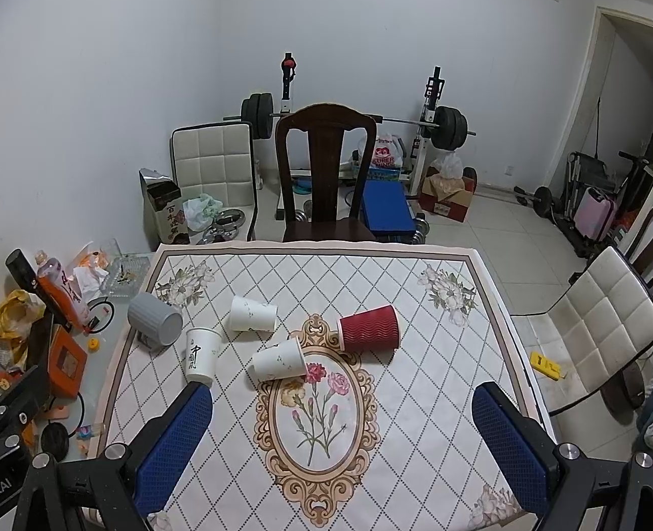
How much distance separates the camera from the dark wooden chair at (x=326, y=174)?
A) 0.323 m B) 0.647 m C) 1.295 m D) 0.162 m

C

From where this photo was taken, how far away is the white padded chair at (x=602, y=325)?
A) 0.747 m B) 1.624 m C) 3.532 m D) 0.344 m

A

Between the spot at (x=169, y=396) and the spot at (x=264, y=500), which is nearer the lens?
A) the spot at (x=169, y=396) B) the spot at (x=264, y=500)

B

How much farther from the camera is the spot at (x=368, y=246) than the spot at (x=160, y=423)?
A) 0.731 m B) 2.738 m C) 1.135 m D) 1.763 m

A

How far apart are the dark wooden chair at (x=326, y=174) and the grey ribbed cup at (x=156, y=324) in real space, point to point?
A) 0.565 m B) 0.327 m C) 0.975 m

C

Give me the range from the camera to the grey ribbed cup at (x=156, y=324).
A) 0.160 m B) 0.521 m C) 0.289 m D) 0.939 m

B

